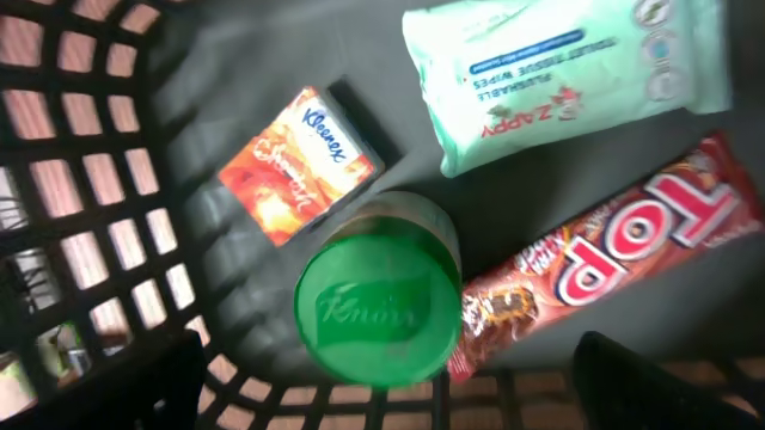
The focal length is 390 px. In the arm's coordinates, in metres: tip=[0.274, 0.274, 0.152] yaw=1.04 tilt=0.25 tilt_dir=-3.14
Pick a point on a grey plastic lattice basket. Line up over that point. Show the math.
Grey plastic lattice basket: pixel (72, 179)
Spot straight below the gripper: (400, 277)
Error right in the image: about -0.156 m
Error up in the image: about 0.028 m
Image right, in the arm's axes = (cos(yaw), sin(yaw)) = (cos(1.04), sin(1.04)) = (0.506, 0.862)
Image up, in the arm's axes = (-sin(yaw), cos(yaw)) = (-0.862, 0.506)
Move = error right * image right + error up * image up = -0.156 * (0.506, 0.862) + 0.028 * (-0.862, 0.506) = (-0.103, -0.120) m
Goal = tip + move = (0.274, 0.274) + (-0.103, -0.120) = (0.171, 0.154) m
Length of the move = sqrt((-0.103)^2 + (-0.120)^2) = 0.158 m
Lined up already (within 0.02 m)? 0.158 >= 0.02, so no
